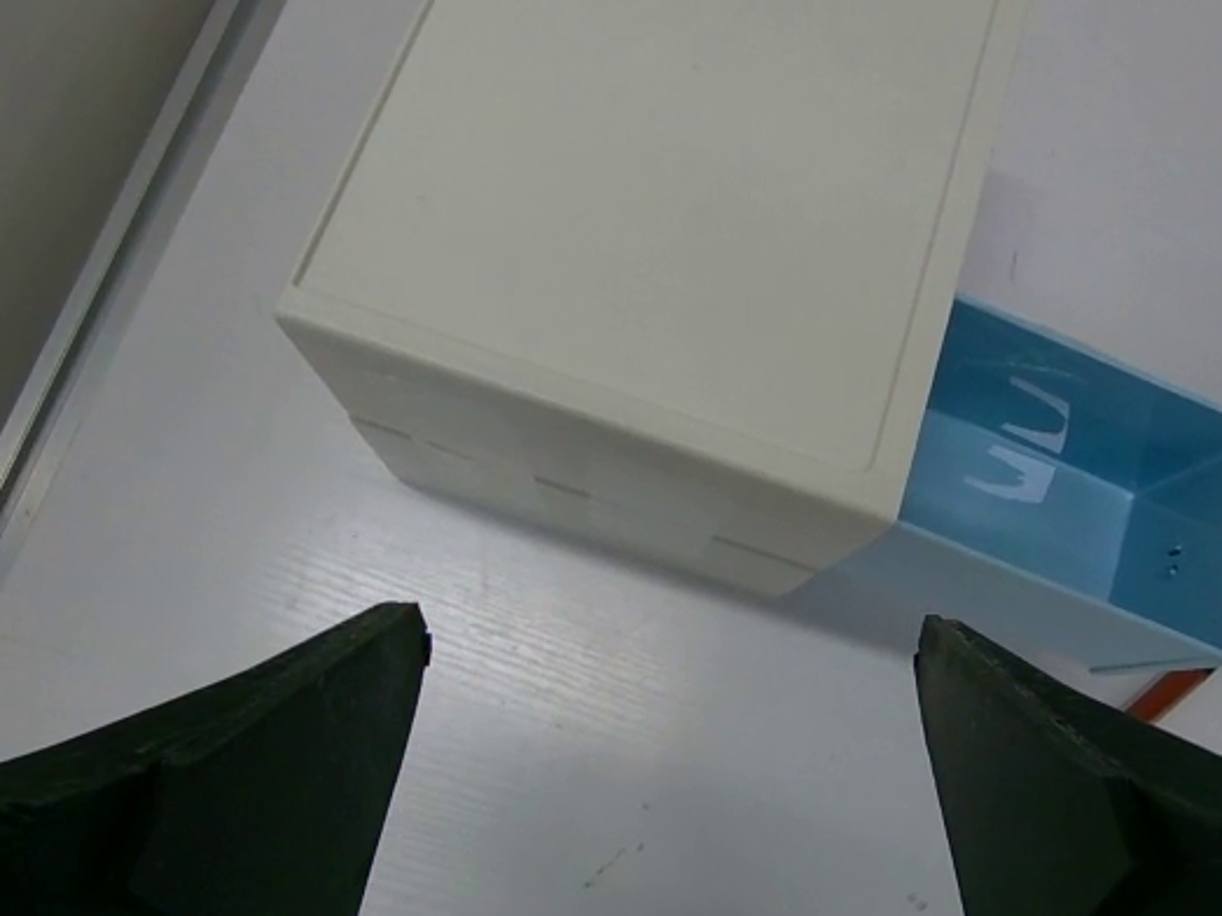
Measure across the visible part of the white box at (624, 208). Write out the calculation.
True size: about 16.3 cm
Edge pixels: (361, 143), (951, 290)
Apparent size = sqrt((951 - 361)^2 + (290 - 143)^2) = 608 px
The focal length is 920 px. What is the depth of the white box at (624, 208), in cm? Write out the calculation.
Depth = focal length * true size / apparent size = 920 * 16.3 / 608 = 24.7 cm
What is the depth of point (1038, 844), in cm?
9.6
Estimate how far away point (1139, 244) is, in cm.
45.5
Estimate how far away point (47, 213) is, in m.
0.40
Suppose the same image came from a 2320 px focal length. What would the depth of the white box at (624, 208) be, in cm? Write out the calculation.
Depth = focal length * true size / apparent size = 2320 * 16.3 / 608 = 62.2 cm
